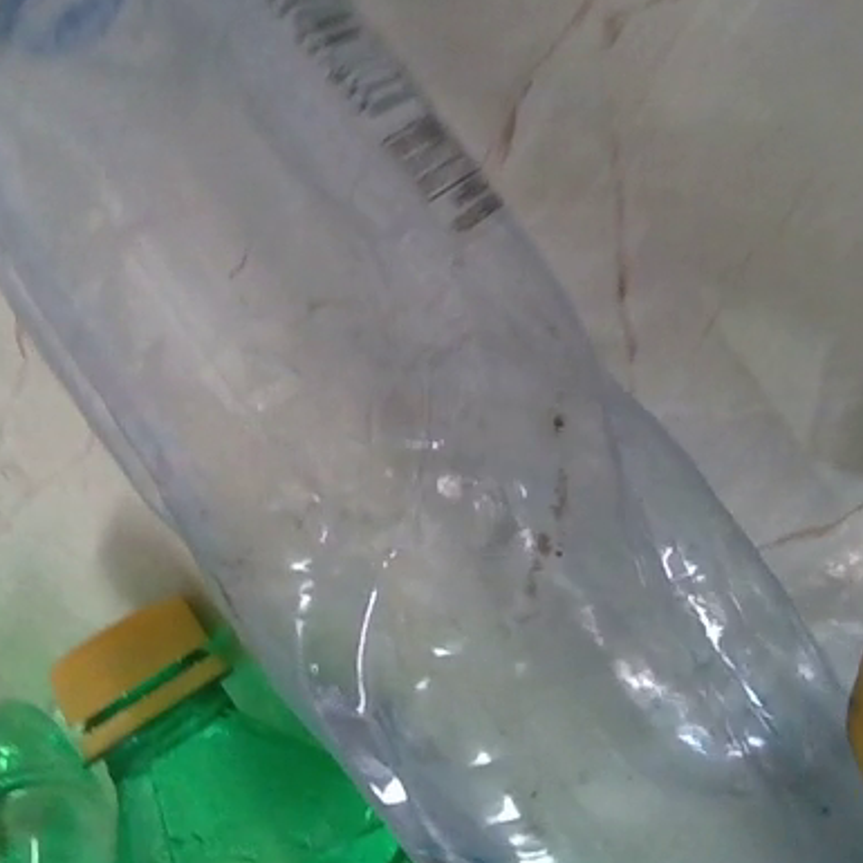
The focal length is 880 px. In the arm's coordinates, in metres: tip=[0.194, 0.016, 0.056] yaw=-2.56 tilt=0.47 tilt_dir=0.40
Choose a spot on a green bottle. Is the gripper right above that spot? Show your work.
Green bottle: at (234, 808)
Where the gripper would land: (556, 485)
Offset right in the picture: about -0.059 m
Offset up in the picture: about -0.083 m
Picture right, in the arm's axes = (cos(yaw), sin(yaw)) = (cos(-2.56), sin(-2.56)) = (-0.836, -0.549)
Picture up, in the arm's axes = (-sin(yaw), cos(yaw)) = (0.549, -0.836)
Move = offset right * picture right + offset up * picture up = -0.059 * (-0.836, -0.549) + (-0.083) * (0.549, -0.836) = (0.004, 0.102) m
New position = tip + move = (0.194, 0.016) + (0.004, 0.102) = (0.198, 0.118) m
Distance to move = sqrt(0.004^2 + 0.102^2) = 0.102 m
Lined up (within 0.02 m)? 0.102 >= 0.02, so no
